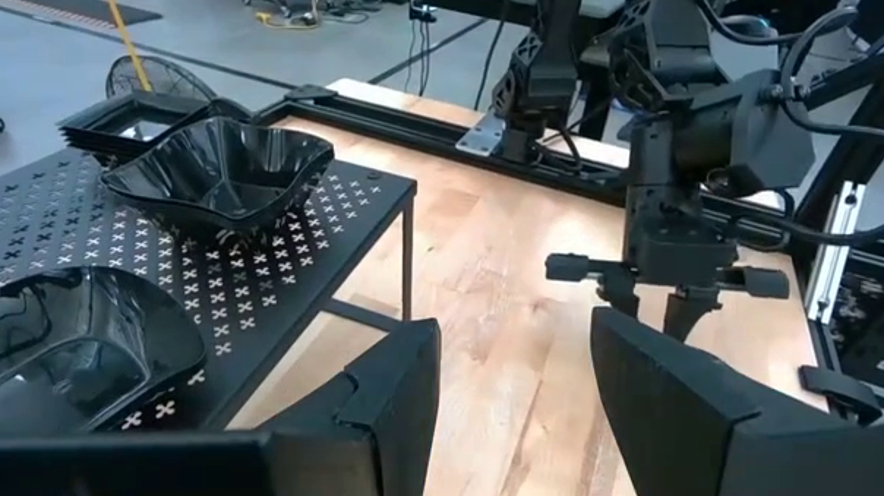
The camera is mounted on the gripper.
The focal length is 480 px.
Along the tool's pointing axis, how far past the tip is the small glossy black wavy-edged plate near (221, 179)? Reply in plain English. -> That'd be 18.4 centimeters.
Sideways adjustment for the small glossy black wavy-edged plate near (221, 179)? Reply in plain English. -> Roughly 16.0 centimeters left.
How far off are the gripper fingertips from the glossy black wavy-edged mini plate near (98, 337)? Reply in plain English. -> roughly 17.1 centimeters
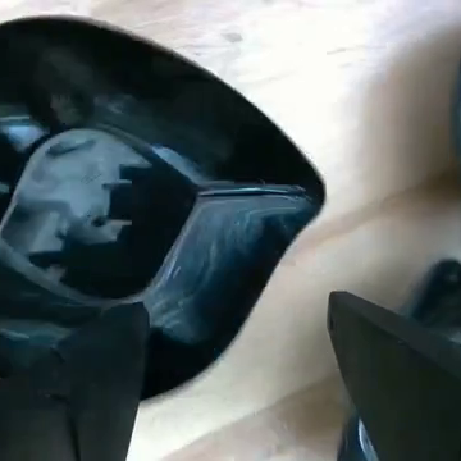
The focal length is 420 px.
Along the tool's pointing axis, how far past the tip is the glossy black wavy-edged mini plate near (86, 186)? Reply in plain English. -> That'd be 2.5 centimeters.
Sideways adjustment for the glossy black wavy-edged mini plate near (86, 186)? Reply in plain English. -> Roughly 4.3 centimeters left.
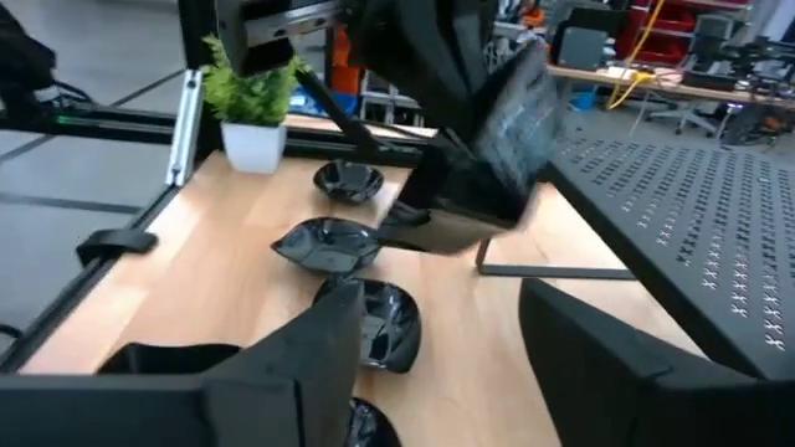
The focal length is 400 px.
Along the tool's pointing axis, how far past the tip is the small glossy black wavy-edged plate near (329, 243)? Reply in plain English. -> That'd be 25.3 centimeters.
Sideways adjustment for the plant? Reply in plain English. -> Roughly 18.6 centimeters left.
